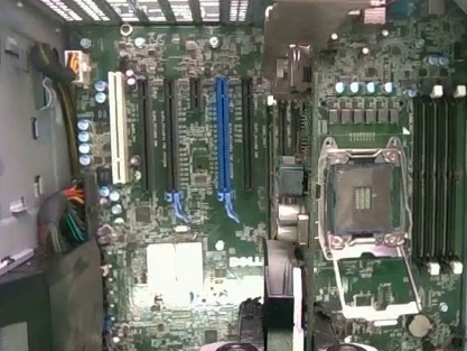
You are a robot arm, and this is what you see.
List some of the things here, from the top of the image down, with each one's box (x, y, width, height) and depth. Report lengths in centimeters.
white pci slot: [109, 72, 21, 112]; 33.9 cm
blue pcie slot: [215, 76, 25, 147]; 35.1 cm
black ram slot: [241, 77, 13, 114]; 35.1 cm
black ram slot: [189, 77, 14, 34]; 34.6 cm
black ram slot: [137, 78, 18, 114]; 34.6 cm
black ram slot: [164, 80, 15, 111]; 34.6 cm
black ram slot: [412, 100, 12, 160]; 37.6 cm
black ram slot: [446, 100, 14, 159]; 36.8 cm
black ram slot: [435, 100, 14, 161]; 37.8 cm
black ram slot: [423, 100, 14, 160]; 37.3 cm
black ram slot: [278, 101, 11, 55]; 35.5 cm
multicolored cable bundle: [38, 183, 49, 70]; 30.4 cm

